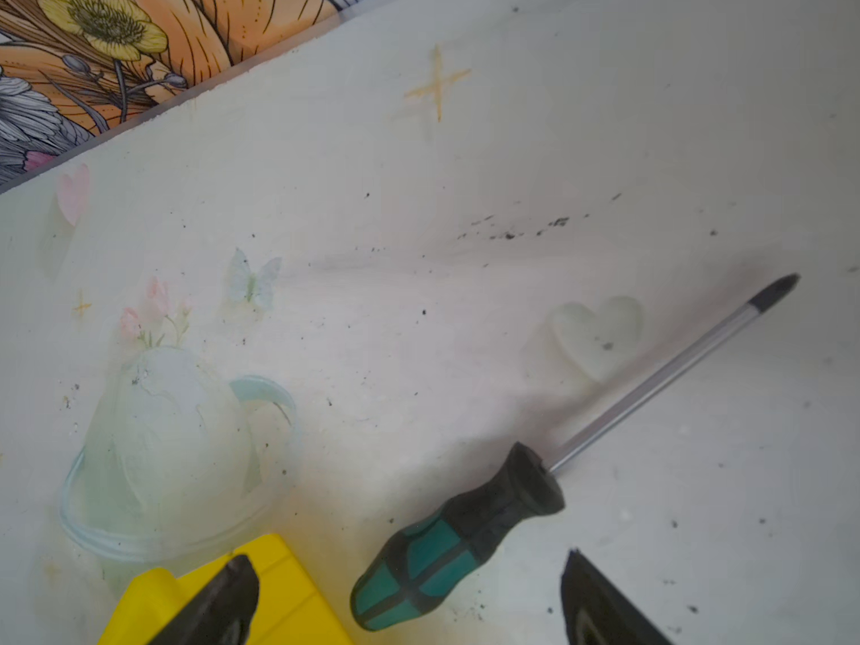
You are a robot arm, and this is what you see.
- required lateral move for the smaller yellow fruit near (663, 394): no smaller yellow fruit visible
